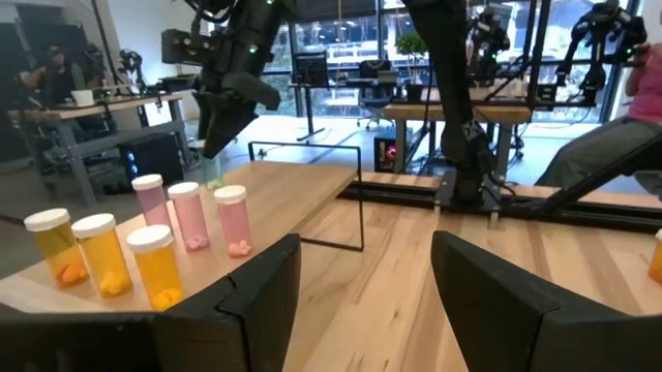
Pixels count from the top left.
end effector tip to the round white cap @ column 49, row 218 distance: 27.4 cm.
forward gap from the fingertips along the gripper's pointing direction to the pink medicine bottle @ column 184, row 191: 18.5 cm.
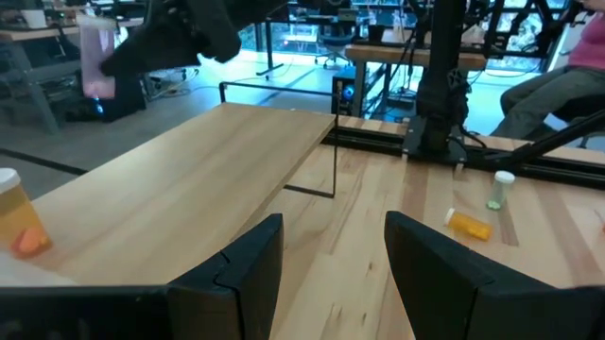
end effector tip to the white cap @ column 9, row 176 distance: 21.9 cm.
